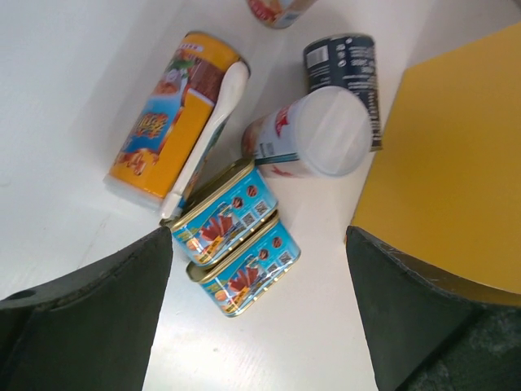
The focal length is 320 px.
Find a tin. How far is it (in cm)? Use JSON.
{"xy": [245, 274], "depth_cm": 27.8}
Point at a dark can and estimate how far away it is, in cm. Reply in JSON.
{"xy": [339, 60], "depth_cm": 29.3}
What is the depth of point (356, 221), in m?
0.376
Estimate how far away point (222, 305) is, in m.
0.276
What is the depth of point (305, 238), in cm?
36.1
